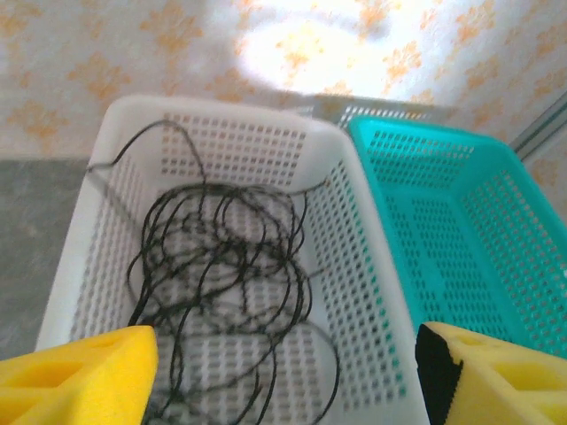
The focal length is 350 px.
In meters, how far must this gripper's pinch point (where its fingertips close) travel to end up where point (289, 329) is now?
0.268

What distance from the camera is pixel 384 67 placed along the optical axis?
449 mm

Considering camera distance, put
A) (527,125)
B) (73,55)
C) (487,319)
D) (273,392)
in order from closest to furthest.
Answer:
1. (273,392)
2. (73,55)
3. (487,319)
4. (527,125)

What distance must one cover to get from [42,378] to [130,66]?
36.9 centimetres

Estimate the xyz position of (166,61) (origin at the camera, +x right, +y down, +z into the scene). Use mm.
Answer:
(-121, -164, 374)

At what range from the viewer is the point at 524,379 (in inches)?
2.76

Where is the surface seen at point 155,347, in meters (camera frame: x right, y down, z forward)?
(-0.034, 0.037, 0.097)

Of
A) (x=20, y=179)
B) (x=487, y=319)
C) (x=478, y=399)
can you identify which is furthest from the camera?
(x=487, y=319)

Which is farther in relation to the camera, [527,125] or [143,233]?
[527,125]

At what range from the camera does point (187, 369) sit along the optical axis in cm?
31.0

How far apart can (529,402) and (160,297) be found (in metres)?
0.325

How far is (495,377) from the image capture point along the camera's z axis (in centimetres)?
6.3

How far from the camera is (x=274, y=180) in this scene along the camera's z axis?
17.76 inches

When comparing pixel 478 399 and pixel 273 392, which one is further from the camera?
pixel 273 392

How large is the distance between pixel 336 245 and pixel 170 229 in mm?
182

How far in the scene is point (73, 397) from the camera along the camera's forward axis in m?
0.062

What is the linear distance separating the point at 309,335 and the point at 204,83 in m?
0.306

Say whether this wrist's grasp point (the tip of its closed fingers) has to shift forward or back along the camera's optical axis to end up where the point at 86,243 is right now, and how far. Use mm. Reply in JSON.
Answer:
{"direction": "forward", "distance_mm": 164}

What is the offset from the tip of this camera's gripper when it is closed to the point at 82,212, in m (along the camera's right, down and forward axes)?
(-0.152, -0.036, 0.173)

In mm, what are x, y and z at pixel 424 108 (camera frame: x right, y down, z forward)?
(222, -160, 530)

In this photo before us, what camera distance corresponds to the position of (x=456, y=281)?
18.15 inches

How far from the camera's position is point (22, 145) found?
40.8cm

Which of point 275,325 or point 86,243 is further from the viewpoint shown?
point 275,325

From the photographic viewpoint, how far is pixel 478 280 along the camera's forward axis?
1.549 feet

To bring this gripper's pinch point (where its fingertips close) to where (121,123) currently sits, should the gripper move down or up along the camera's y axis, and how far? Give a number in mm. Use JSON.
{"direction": "up", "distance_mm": 123}

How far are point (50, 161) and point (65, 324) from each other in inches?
10.39

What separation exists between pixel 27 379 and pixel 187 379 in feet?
0.864
